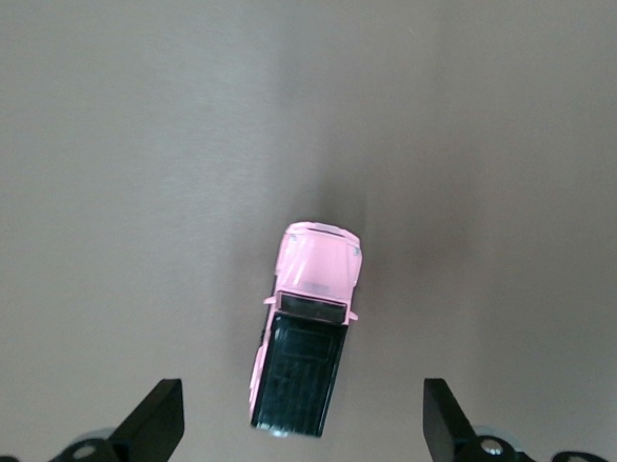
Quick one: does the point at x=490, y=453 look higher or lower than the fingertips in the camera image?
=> lower
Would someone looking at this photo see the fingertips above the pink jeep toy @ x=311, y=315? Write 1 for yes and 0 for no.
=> 0
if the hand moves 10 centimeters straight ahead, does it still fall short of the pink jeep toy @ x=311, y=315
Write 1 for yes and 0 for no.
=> 0
